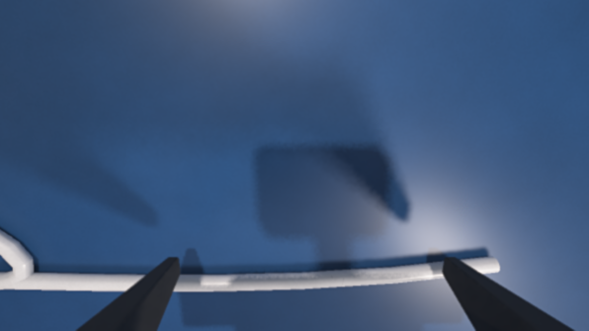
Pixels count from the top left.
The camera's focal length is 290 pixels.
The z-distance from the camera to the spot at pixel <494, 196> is 4.9 in.
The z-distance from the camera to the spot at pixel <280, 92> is 4.3 in.
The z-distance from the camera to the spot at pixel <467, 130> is 4.5 in.
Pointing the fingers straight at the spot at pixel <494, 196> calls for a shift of 3.1 in right and 0.8 in up.
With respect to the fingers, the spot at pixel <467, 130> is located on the right.
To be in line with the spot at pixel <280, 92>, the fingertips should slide 0.5 in left.
